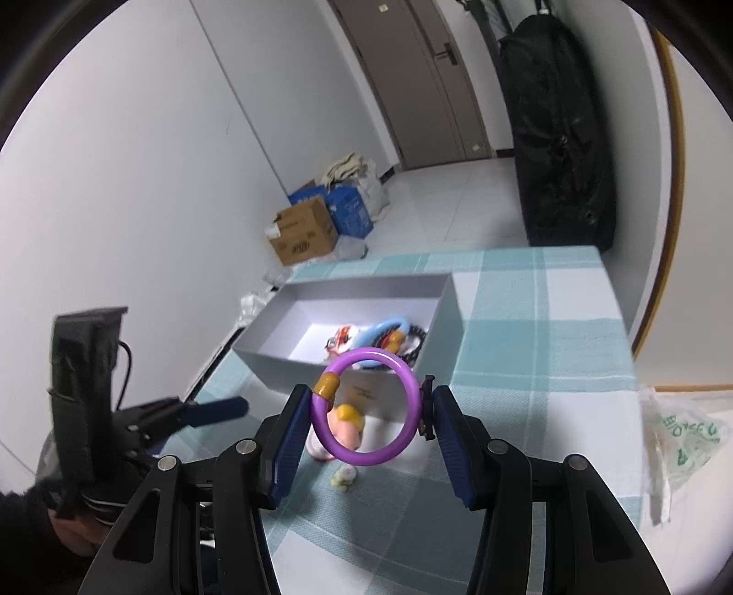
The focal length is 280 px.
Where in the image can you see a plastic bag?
[683, 440]

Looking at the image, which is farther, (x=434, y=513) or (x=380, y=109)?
(x=380, y=109)

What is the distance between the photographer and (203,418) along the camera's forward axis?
0.600 ft

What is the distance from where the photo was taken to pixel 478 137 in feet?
6.14

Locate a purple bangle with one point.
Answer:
(408, 385)

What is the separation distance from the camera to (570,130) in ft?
0.81

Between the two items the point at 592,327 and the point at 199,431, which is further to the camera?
the point at 199,431

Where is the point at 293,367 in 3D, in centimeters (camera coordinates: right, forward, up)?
(-5.7, 19.8, -3.6)

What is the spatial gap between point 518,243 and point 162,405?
3.895 ft

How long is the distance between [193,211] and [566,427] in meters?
1.25

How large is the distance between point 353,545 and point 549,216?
486 millimetres

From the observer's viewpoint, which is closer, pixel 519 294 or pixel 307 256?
pixel 519 294

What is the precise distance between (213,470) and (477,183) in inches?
76.42

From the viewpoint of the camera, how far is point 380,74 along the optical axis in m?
1.73

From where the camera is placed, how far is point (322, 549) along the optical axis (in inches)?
5.35

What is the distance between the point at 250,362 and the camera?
240 millimetres

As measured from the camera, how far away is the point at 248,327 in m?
0.25

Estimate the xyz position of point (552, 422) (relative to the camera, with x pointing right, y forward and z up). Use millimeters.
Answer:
(117, 148, -68)

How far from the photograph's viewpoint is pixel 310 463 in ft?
0.63
